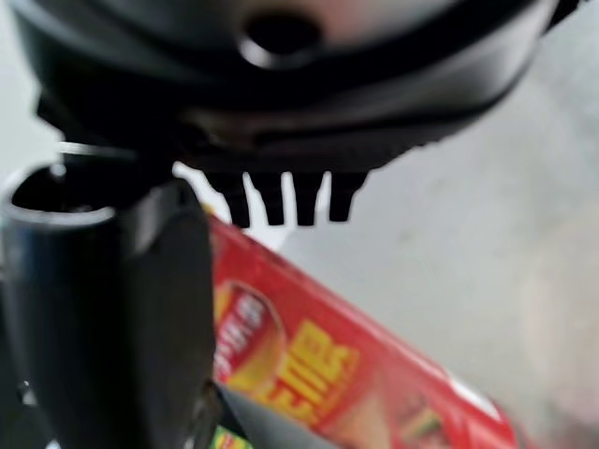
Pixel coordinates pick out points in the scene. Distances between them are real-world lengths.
point-to-point distance the spot at column 349, row 405–the spot at column 321, row 133: 11 cm
camera-to-spot at column 31, row 344 distance: 5 cm
distance from camera to the spot at column 419, row 399: 12 cm
front-most of the spot at column 484, row 106, the spot at column 349, row 405: The spot at column 484, row 106
closer: the spot at column 302, row 161 or the spot at column 184, row 24: The spot at column 184, row 24
